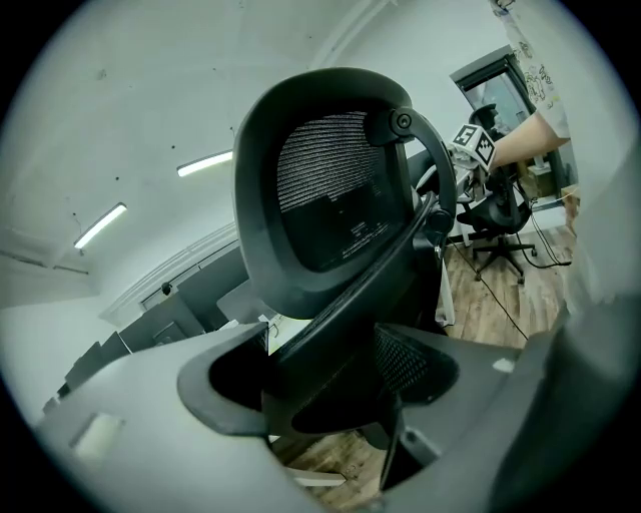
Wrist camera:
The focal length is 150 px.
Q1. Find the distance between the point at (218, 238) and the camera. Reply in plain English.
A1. Somewhere near 271 cm.

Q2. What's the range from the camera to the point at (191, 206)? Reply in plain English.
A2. 239 cm or so.

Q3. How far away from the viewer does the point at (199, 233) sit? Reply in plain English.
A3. Close to 251 cm.

